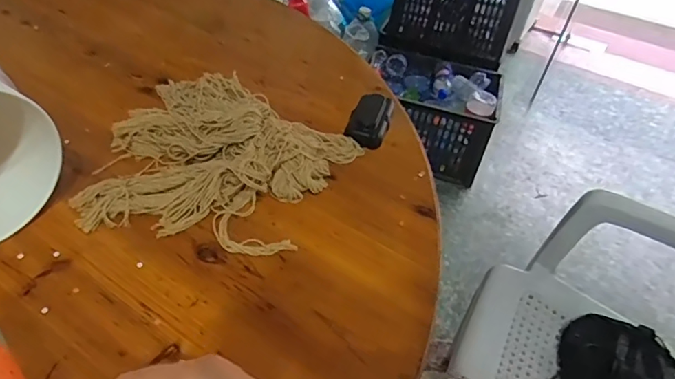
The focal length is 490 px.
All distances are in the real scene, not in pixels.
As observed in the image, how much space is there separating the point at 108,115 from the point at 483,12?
5.071ft

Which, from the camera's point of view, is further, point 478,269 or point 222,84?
point 478,269

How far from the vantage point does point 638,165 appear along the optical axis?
2004 mm

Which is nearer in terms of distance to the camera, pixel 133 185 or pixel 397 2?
pixel 133 185

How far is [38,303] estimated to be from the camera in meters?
0.423

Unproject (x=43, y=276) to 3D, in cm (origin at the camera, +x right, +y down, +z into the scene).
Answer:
(-27.3, 8.1, 44.4)

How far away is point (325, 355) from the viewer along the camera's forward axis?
1.421 feet

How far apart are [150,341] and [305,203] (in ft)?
0.717

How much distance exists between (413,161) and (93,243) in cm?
38.5

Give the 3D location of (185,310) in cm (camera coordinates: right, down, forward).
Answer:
(-13.8, 11.0, 44.0)

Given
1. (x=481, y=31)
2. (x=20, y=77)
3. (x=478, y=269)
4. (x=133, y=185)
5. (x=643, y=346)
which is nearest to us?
(x=133, y=185)

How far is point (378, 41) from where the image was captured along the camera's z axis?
192.8 cm

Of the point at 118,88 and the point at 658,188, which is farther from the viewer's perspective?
the point at 658,188

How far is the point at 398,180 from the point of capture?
2.003ft

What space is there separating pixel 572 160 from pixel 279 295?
1.813 m

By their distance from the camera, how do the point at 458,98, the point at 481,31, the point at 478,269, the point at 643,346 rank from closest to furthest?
the point at 643,346 → the point at 478,269 → the point at 458,98 → the point at 481,31

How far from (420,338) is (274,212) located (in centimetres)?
20.2

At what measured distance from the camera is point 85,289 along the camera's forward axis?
44.1cm

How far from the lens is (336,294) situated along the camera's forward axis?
1.557 ft

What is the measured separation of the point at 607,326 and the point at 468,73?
107.5 centimetres

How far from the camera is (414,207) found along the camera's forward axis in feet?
1.905

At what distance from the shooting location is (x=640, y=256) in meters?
1.633

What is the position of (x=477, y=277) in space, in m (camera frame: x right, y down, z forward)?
(0.406, 0.256, 1.462)
